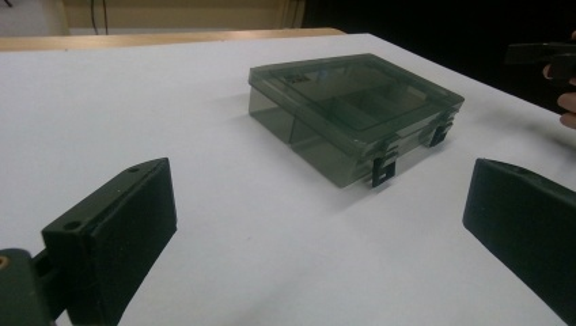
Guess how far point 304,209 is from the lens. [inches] 8.1
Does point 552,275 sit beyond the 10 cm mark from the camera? no
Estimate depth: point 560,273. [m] 0.070
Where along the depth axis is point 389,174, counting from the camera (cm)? 24.4
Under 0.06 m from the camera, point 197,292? no
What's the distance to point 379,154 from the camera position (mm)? 226
